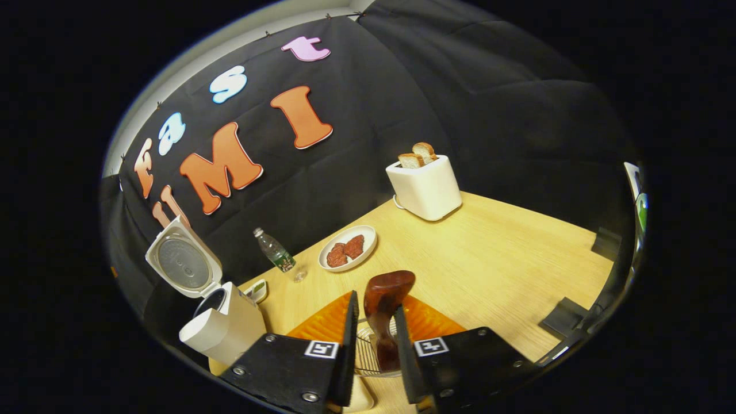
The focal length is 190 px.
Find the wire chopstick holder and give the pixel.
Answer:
[365, 357]

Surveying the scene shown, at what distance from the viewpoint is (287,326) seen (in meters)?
0.332

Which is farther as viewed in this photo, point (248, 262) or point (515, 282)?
point (248, 262)

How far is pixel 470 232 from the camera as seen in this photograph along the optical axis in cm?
36.1

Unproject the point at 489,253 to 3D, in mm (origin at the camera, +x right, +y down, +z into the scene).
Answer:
(224, 90, 283)

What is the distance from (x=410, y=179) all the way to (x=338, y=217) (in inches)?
16.92

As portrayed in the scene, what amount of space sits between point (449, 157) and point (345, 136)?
48.8 cm

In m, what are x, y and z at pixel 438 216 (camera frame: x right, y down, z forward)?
(0.174, 0.016, 0.444)

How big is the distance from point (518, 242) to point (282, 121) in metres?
0.835

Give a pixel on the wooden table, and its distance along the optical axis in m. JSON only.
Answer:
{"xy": [506, 259], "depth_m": 0.248}

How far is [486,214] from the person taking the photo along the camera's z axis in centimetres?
38.1

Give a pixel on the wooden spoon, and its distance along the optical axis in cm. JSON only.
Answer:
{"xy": [388, 298], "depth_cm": 10.3}

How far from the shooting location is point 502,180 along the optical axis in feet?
1.978

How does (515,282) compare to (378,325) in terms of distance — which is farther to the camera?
(515,282)

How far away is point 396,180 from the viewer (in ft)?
1.693

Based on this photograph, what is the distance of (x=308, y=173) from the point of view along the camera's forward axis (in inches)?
26.53

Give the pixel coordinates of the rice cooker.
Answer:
(227,328)

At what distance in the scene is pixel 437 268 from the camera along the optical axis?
324mm

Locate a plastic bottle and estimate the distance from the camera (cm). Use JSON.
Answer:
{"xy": [276, 253], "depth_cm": 47.7}

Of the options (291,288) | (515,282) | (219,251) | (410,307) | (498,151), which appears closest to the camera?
(410,307)

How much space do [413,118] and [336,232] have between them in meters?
0.649

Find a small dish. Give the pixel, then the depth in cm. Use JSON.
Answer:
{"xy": [257, 291], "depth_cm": 53.7}

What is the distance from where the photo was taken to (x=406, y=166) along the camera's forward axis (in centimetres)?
47.5
